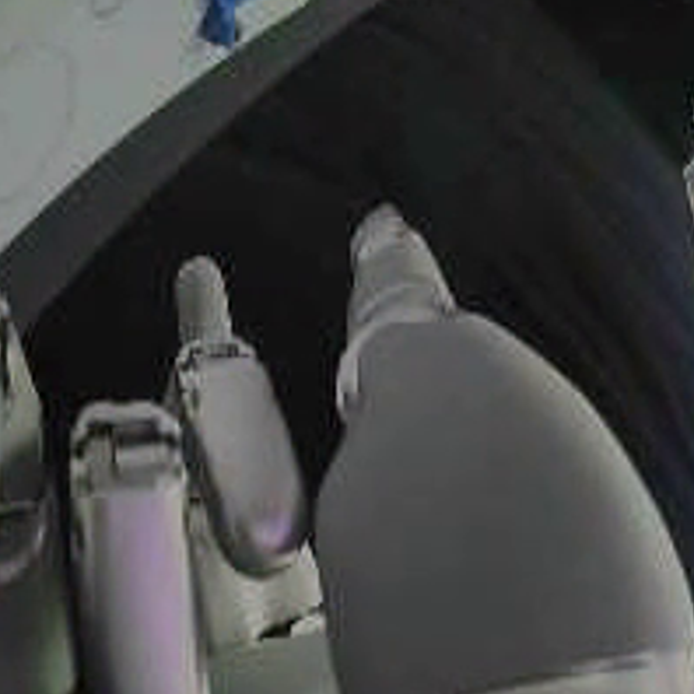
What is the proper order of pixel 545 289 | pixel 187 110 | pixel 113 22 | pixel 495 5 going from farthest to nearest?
pixel 495 5 > pixel 545 289 > pixel 187 110 > pixel 113 22

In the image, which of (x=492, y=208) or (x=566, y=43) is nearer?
(x=492, y=208)

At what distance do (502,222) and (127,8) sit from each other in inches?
39.76

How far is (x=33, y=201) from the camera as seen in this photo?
0.670 ft

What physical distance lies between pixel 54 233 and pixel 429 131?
38.69 inches

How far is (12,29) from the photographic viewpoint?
0.436 feet

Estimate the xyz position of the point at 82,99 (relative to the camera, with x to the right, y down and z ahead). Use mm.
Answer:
(-130, -99, 199)

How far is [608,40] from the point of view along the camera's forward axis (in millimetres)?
1963

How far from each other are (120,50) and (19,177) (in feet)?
0.24

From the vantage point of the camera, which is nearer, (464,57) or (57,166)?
(57,166)

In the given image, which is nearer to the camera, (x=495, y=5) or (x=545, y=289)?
(x=545, y=289)

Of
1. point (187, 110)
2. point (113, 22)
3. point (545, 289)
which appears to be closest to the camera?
point (113, 22)

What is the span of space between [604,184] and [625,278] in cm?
34.4

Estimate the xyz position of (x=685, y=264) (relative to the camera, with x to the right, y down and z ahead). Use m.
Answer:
(1.342, -0.265, 1.587)

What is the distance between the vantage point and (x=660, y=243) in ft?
5.00

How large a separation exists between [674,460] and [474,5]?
1.42 meters

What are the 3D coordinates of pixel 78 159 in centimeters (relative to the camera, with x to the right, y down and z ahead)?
(-14.4, -8.2, 22.3)

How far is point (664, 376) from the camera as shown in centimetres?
118.4

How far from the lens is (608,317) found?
1.14 metres

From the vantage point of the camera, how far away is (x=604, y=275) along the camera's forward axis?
121.6 cm

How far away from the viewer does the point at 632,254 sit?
1356mm

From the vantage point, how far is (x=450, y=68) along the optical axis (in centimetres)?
126.9

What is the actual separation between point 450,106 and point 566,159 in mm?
472
